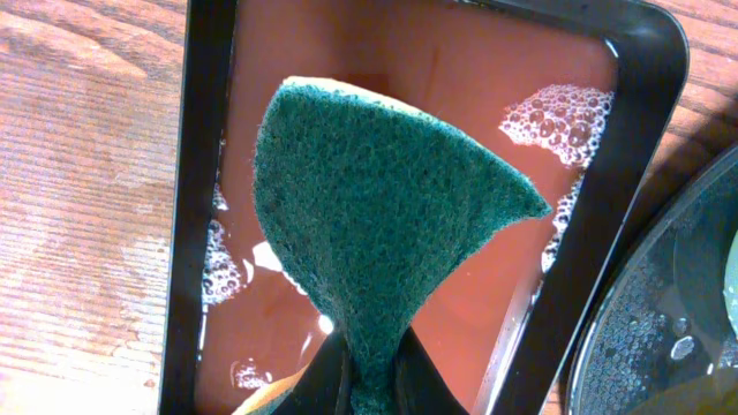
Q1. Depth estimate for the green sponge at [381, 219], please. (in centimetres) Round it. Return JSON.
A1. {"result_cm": 8}

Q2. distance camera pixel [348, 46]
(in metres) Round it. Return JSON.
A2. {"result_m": 0.17}

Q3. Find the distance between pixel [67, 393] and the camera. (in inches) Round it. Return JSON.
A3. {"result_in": 9}

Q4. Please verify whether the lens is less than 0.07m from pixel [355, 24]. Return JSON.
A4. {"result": false}

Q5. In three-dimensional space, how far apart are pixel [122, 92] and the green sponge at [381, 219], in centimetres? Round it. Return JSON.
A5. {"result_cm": 16}

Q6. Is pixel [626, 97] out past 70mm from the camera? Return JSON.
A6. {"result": true}

